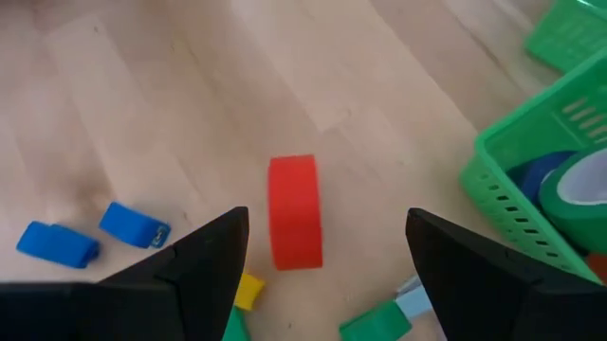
<question>What's the red tape roll at (x=293, y=212)'s width? Answer in cm.</question>
<answer>2.4</answer>
<question>Tell me how far into the scene the red tape roll at (x=293, y=212) sits, measured from the camera. Answer in cm.</question>
<answer>14.3</answer>
<question>From the image, estimate how long the red tape roll at (x=293, y=212) really is. Answer in cm.</question>
<answer>5.8</answer>
